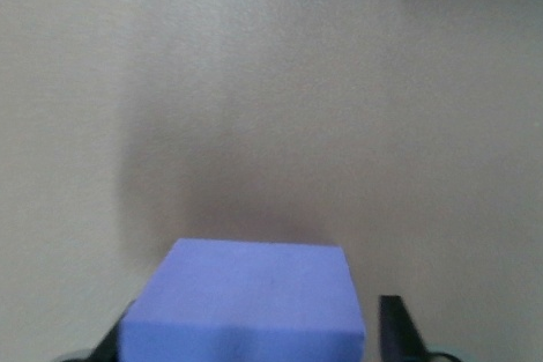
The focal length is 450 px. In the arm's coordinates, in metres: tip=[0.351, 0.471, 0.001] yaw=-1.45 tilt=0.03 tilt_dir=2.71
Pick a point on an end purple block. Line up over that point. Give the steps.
End purple block: at (239, 325)
Where the gripper would land: (268, 306)
Error right in the picture ≈ -0.002 m
Error up in the picture ≈ 0.027 m (measured parallel to the ground, though from here the point appears below the landing spot)
Picture right, in the arm's axes = (cos(yaw), sin(yaw)) = (cos(-1.45), sin(-1.45)) = (0.121, -0.993)
Picture up, in the arm's axes = (-sin(yaw), cos(yaw)) = (0.993, 0.121)
Move = error right × picture right + error up × picture up = -0.002 × (0.121, -0.993) + 0.027 × (0.993, 0.121) = (0.027, 0.005) m
New position = tip + move = (0.351, 0.471) + (0.027, 0.005) = (0.378, 0.476) m
Distance to move = √(0.027² + 0.005²) = 0.027 m
Lined up already (within 0.02 m)? 0.027 ≥ 0.02, so no
